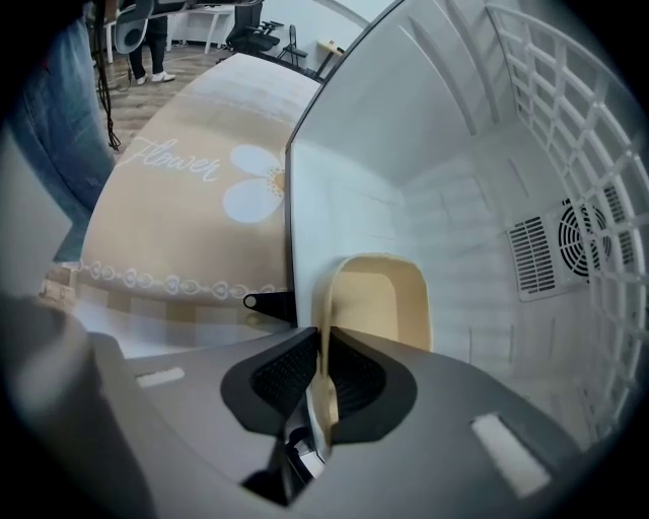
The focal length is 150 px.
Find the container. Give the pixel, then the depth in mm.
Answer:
(380, 298), 154 mm

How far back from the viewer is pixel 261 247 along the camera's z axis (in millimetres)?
172

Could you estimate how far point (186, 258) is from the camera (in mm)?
129

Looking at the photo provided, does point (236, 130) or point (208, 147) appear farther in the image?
point (236, 130)

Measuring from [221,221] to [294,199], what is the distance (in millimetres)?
90

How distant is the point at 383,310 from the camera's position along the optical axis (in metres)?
0.153

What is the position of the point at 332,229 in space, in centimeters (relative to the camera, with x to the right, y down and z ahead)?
(0.7, -3.0, 17.0)

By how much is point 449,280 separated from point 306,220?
0.220m

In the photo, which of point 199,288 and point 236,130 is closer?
point 199,288

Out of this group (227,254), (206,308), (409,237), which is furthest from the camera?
(409,237)

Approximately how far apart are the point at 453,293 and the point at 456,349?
0.085 m

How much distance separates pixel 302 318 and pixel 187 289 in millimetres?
123

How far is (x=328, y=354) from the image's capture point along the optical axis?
10.0 cm

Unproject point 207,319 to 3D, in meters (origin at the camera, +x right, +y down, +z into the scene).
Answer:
(-0.120, 0.065, 0.126)

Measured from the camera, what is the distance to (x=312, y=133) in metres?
0.165

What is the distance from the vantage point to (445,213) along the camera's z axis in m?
0.200

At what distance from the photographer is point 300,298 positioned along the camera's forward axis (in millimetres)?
136

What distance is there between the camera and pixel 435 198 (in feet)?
0.700
